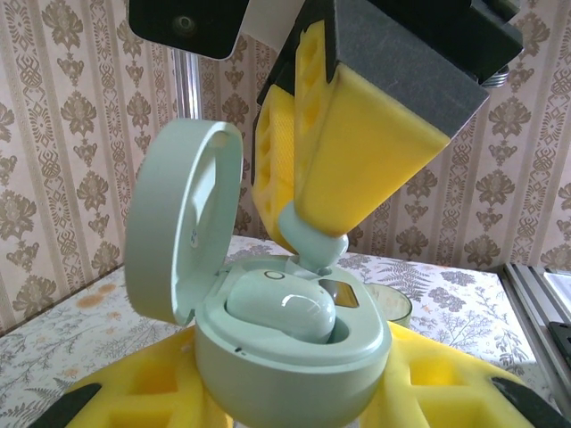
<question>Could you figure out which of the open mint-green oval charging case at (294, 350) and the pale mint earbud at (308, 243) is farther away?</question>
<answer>pale mint earbud</answer>
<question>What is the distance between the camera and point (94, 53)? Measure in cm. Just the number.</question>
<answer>59.3</answer>
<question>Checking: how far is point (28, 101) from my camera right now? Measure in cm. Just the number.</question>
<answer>50.0</answer>
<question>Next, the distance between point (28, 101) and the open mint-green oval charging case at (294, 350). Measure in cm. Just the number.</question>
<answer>61.5</answer>
